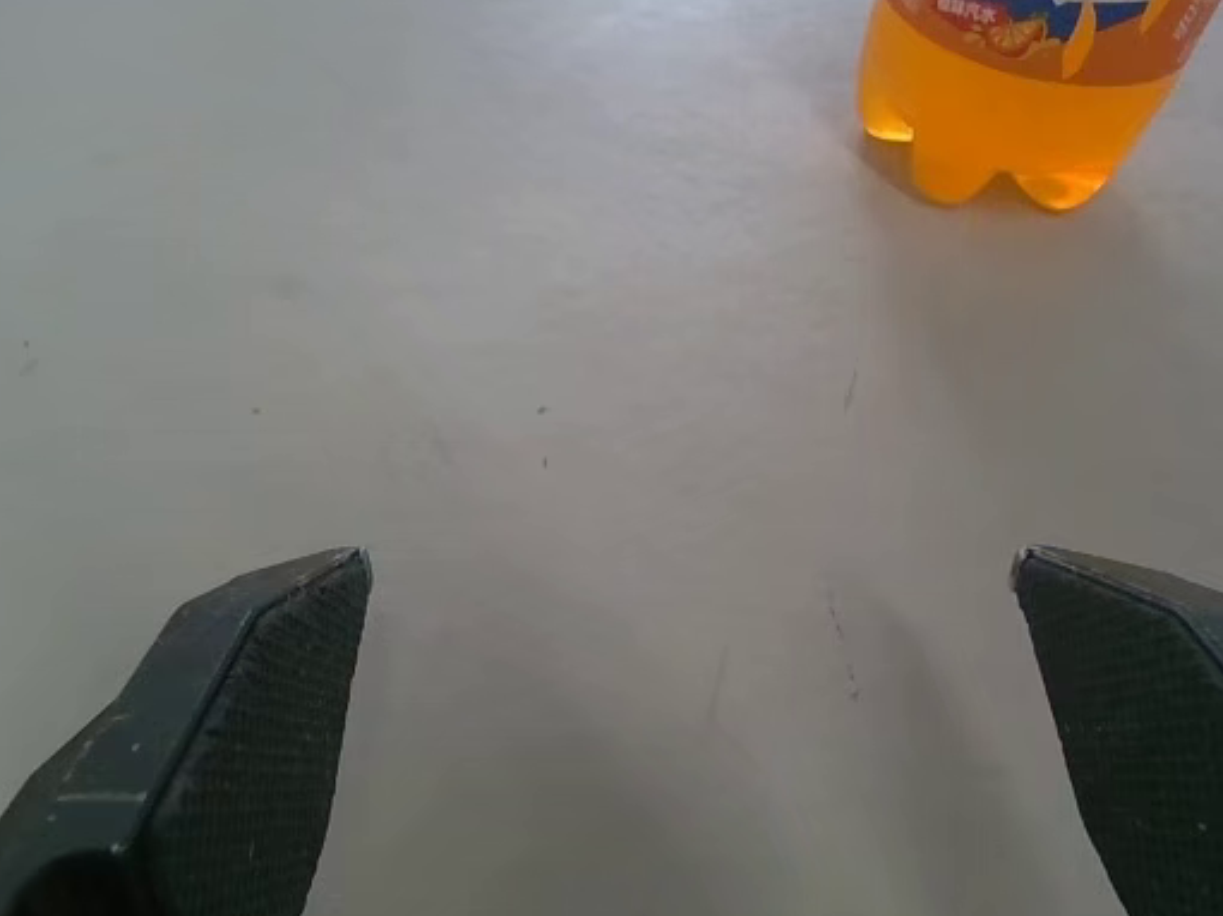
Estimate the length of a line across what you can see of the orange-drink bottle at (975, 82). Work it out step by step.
Actual size ≈ 5.6 cm
Edge pixels: (859, 82), (1176, 82)
Size in pixels = 1176 - 859 = 317 px
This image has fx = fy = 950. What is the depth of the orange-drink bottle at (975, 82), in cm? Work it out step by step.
Distance = focal length * actual size / size in pixels = 950 * 5.6 / 317 = 16.8 cm
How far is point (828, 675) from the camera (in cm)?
12.2
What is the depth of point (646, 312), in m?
0.16
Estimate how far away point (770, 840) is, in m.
0.11
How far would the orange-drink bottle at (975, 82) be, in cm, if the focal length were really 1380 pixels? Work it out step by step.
Distance = focal length * actual size / size in pixels = 1380 * 5.6 / 317 = 24.4 cm
